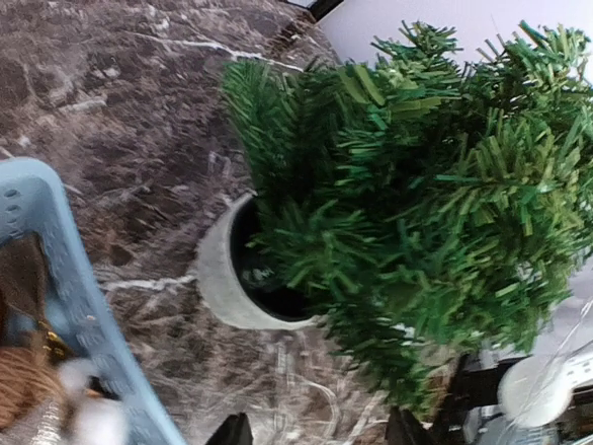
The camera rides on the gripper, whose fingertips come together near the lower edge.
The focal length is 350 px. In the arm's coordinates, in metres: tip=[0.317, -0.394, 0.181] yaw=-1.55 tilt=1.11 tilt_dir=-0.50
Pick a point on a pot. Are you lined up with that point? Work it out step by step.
Pot: pixel (242, 306)
Spot straight below the gripper: (145, 407)
Offset right in the image ≈ 0.038 m
Offset up in the image ≈ 0.070 m
Image right, in the arm's axes = (cos(yaw), sin(yaw)) = (cos(-1.55), sin(-1.55)) = (0.021, -1.000)
Image up, in the arm's axes = (-sin(yaw), cos(yaw)) = (1.000, 0.021)
Move = offset right × image right + offset up × image up = 0.038 × (0.021, -1.000) + 0.070 × (1.000, 0.021) = (0.071, -0.037) m
Goal = tip + move = (0.317, -0.394) + (0.071, -0.037) = (0.388, -0.431) m
Distance to move = √(0.071² + (-0.037)²) = 0.080 m
Lined up (within 0.02 m)? 0.080 ≥ 0.02, so no
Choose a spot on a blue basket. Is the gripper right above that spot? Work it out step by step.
Blue basket: pixel (30, 197)
Spot straight below the gripper: (145, 407)
Offset right in the image ≈ -0.102 m
Offset up in the image ≈ 0.089 m
Image right, in the arm's axes = (cos(yaw), sin(yaw)) = (cos(-1.55), sin(-1.55)) = (0.021, -1.000)
Image up, in the arm's axes = (-sin(yaw), cos(yaw)) = (1.000, 0.021)
Move = offset right × image right + offset up × image up = -0.102 × (0.021, -1.000) + 0.089 × (1.000, 0.021) = (0.087, 0.104) m
Goal = tip + move = (0.317, -0.394) + (0.087, 0.104) = (0.404, -0.290) m
Distance to move = √(0.087² + 0.104²) = 0.136 m
Lined up (within 0.02 m)? 0.136 ≥ 0.02, so no
